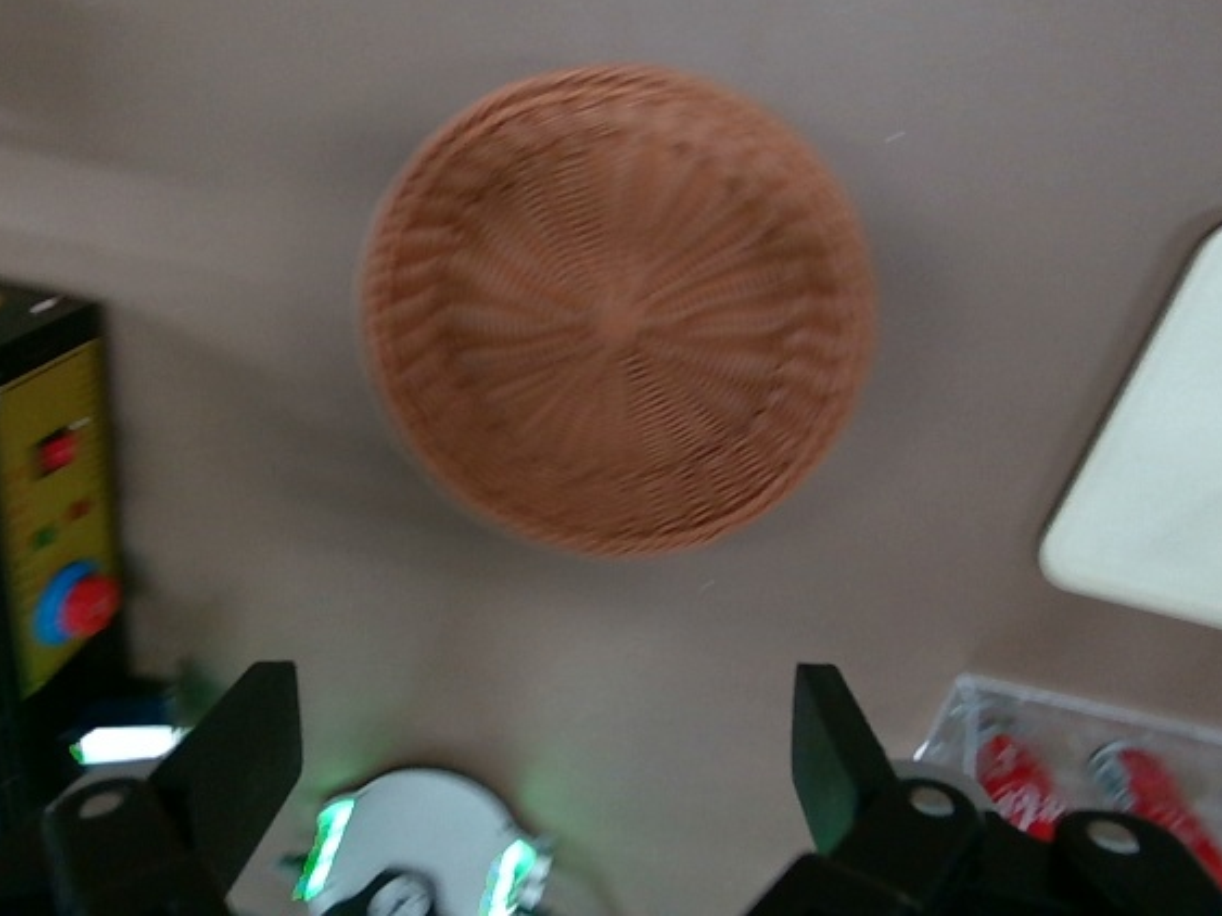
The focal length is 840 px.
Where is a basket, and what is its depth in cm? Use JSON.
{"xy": [617, 309], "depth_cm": 52.4}
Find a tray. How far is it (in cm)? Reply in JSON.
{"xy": [1199, 463], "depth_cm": 54.3}
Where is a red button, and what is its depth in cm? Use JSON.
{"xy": [90, 604], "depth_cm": 58.2}
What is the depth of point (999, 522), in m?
0.576
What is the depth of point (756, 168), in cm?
46.4
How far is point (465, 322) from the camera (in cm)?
53.3
